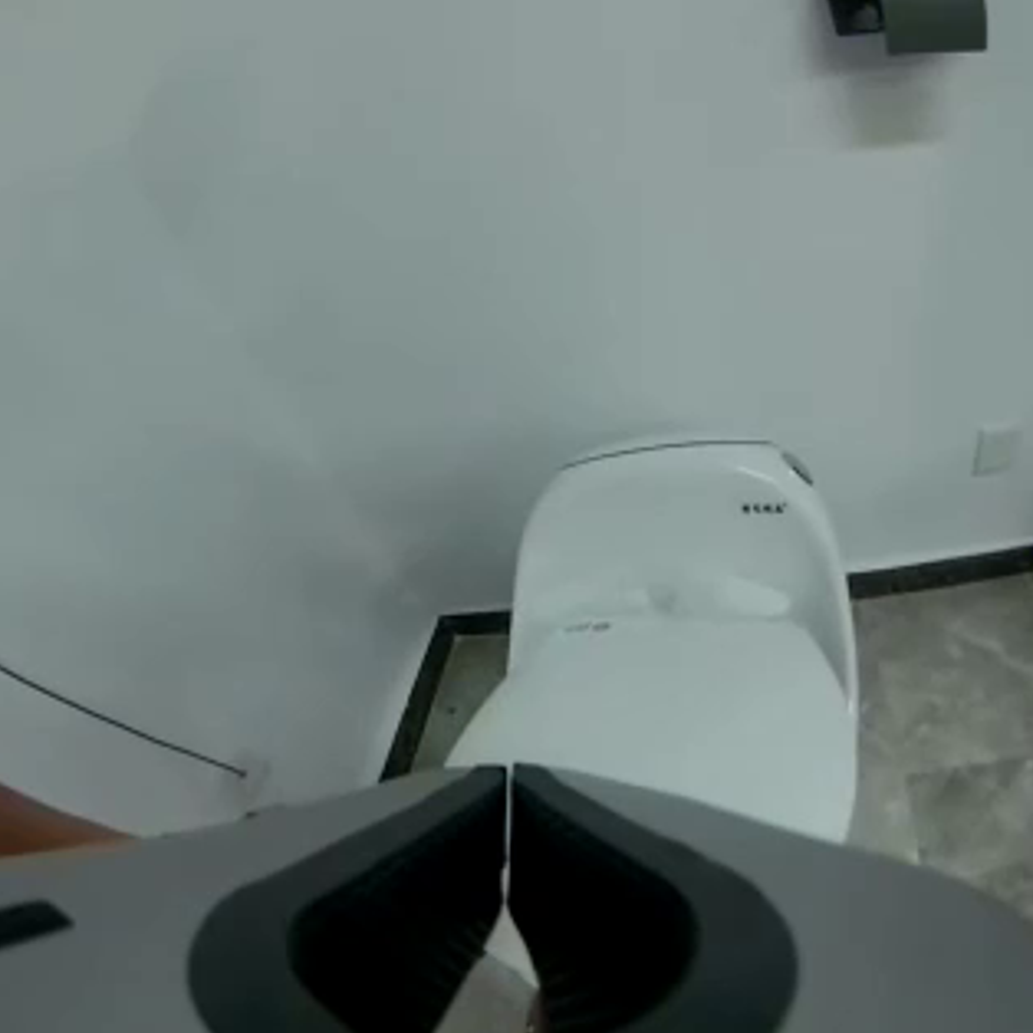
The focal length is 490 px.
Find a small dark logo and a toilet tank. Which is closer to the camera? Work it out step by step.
Small dark logo: pixel (764, 508), depth ≈ 49.9 cm
Toilet tank: pixel (669, 564), depth ≈ 59.0 cm
Depths: 49.9 < 59.0
Closer to the camera: small dark logo
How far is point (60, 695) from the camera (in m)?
0.50
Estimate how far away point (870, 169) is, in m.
0.46
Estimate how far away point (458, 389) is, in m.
0.83
